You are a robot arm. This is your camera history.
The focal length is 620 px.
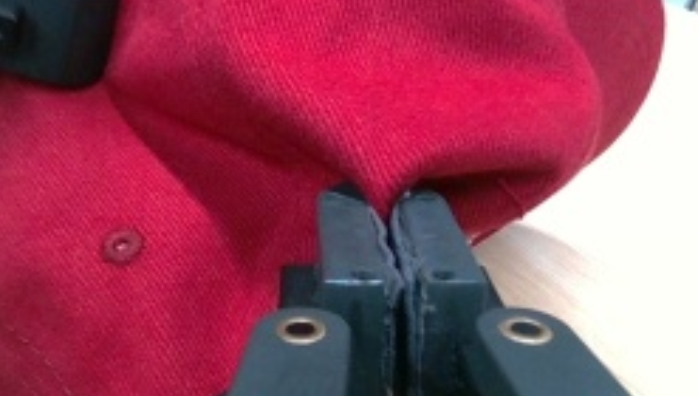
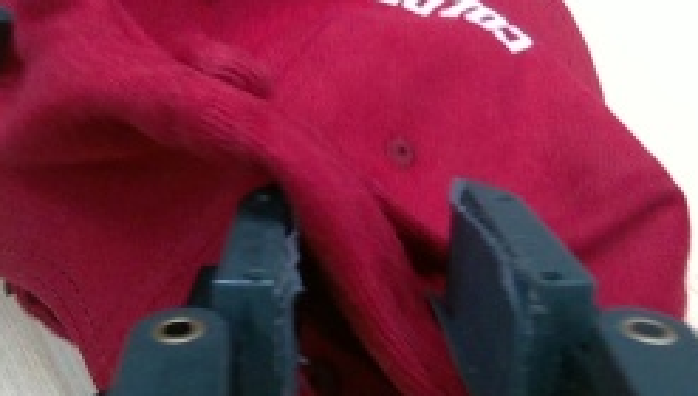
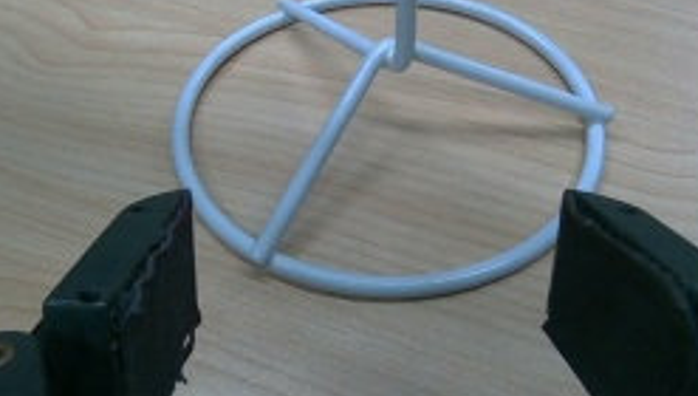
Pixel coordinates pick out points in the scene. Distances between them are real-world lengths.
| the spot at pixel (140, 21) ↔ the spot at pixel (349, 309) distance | 154 mm. |
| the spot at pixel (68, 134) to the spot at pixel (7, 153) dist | 21 mm. |
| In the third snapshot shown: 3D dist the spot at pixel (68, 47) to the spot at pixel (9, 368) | 200 mm. |
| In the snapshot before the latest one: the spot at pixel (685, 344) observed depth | 69 mm. |
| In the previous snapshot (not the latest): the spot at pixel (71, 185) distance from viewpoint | 123 mm. |
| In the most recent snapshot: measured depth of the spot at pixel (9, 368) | 62 mm. |
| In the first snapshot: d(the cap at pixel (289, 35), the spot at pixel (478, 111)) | 33 mm. |
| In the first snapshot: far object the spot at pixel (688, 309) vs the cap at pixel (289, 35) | The spot at pixel (688, 309). |
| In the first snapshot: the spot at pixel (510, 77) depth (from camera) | 104 mm. |
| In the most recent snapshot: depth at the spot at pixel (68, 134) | 201 mm. |
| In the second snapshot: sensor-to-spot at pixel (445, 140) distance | 155 mm. |
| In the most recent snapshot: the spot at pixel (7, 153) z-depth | 196 mm. |
